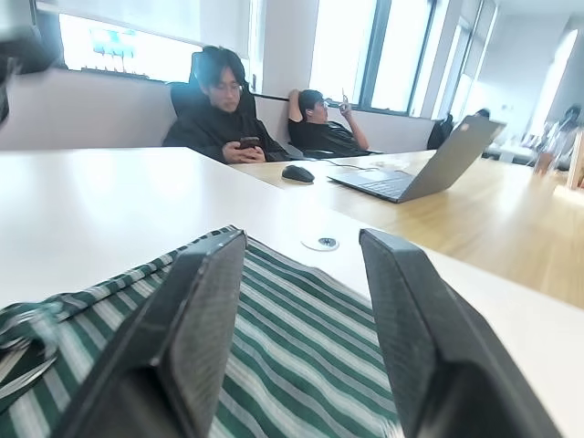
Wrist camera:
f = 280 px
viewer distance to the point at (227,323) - 7.9 cm
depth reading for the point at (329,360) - 20.6 cm
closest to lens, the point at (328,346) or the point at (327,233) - the point at (328,346)
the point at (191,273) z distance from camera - 6.6 cm
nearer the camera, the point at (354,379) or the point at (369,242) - the point at (369,242)
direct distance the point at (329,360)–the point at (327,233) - 23.2 cm
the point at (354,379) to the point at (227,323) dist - 15.1 cm
